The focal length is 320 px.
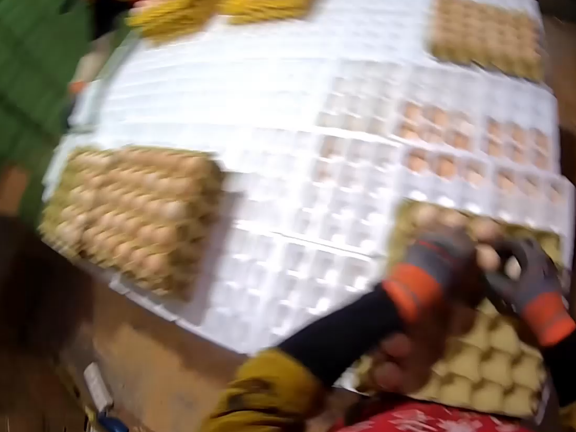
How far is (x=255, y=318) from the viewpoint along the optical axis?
60.5 cm

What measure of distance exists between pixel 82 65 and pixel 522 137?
1.656 m

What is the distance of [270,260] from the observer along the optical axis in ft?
2.081

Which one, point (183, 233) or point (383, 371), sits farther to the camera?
point (183, 233)

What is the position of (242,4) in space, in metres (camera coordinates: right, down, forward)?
(-0.194, -0.716, 0.936)

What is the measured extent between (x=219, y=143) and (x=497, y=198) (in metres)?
0.641

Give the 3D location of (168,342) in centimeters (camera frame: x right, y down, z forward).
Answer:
(-72.4, 70.6, 168.5)

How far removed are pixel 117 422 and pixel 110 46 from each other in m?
2.230

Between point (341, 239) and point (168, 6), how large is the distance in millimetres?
1102

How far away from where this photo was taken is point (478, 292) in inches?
15.70

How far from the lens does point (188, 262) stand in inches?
24.54

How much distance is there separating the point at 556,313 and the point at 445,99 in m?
0.534

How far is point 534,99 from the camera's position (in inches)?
21.93

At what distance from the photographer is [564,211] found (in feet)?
1.523

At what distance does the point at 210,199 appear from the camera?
25.72 inches

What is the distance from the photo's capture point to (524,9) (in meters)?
0.625

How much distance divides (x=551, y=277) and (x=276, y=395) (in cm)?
35.0

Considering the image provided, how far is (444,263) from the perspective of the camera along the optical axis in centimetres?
34.4

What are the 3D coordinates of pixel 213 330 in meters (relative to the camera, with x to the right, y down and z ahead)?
(-0.161, 0.227, 0.621)
